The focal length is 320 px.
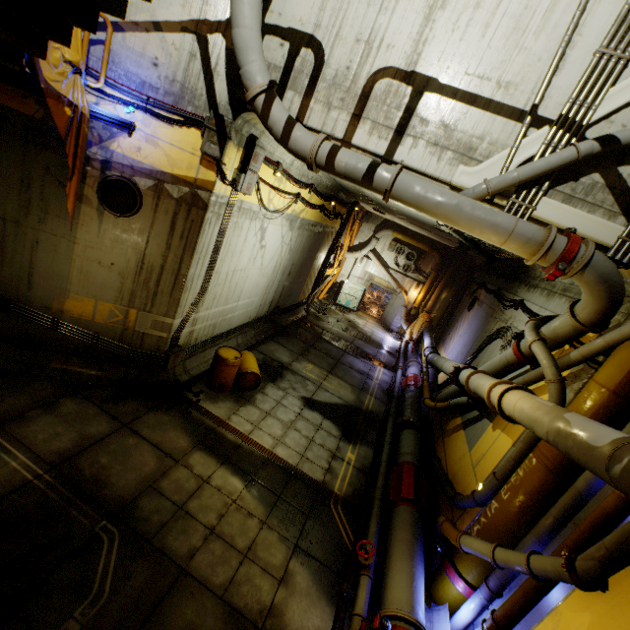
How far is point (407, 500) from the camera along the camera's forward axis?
748 cm

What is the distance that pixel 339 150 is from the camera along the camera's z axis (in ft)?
17.8

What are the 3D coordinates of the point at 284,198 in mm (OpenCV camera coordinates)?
(-949, -3689, 9961)

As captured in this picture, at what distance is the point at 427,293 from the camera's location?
2253 cm

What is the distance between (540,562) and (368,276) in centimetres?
2112

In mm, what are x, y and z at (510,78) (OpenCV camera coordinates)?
(3072, -3723, 4953)

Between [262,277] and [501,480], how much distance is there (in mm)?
9127

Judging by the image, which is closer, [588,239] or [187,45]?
[588,239]

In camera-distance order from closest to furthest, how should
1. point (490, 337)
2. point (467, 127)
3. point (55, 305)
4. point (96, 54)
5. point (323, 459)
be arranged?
point (467, 127) < point (96, 54) < point (55, 305) < point (323, 459) < point (490, 337)

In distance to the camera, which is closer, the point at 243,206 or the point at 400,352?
the point at 243,206

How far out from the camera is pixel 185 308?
822 centimetres

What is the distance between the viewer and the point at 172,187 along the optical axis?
268 inches

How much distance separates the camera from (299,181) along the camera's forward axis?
34.2 ft

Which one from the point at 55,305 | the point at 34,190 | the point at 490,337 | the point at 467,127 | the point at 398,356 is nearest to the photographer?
the point at 467,127

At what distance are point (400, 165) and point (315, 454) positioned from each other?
291 inches

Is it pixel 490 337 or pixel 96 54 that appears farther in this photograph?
pixel 490 337

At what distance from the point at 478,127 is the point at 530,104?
2.44ft

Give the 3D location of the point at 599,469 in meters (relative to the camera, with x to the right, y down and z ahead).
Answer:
(2.64, 1.43, 2.92)

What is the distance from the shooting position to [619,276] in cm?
468

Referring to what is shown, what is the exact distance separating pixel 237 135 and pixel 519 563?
8.98 m

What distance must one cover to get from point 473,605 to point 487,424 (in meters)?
3.81

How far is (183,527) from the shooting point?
571 centimetres

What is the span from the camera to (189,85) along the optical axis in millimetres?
6156
